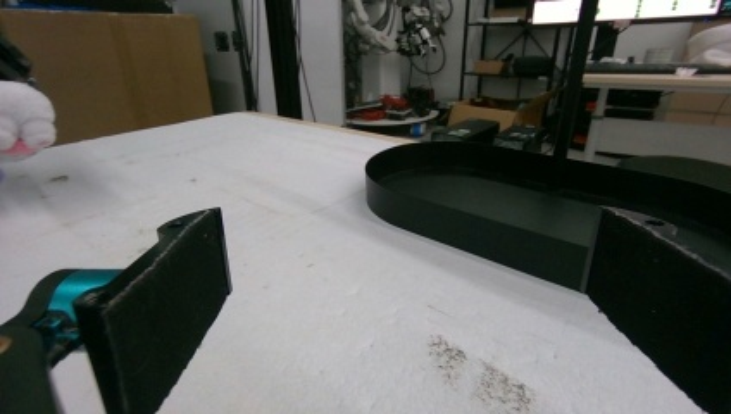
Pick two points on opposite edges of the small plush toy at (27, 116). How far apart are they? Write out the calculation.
Real span ≈ 5.7 cm
Endpoints: (27, 85), (27, 156)
Apparent span = 156 − 85 = 71 px
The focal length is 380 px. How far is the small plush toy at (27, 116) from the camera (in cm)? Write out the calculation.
Distance = focal length × real span / apparent span = 380 × 5.7 / 71 = 30.5 cm
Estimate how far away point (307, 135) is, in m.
0.570
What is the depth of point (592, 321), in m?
0.195
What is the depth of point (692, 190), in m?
0.287
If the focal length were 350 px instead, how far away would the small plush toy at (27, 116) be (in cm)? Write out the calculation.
Distance = focal length × real span / apparent span = 350 × 5.7 / 71 = 28.1 cm
